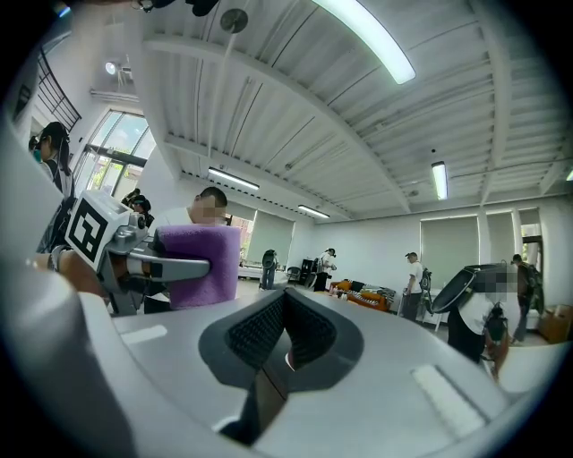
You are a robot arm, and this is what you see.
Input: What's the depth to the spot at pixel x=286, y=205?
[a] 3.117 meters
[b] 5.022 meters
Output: b
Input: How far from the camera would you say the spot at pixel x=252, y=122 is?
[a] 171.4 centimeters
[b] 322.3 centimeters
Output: a
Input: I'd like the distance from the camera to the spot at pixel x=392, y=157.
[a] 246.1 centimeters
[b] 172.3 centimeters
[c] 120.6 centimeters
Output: b
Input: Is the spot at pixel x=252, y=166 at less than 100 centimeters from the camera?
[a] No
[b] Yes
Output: a
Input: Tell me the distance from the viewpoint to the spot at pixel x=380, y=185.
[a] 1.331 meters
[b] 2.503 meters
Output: b
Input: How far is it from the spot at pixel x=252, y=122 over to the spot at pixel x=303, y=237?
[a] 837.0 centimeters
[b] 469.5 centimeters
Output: b
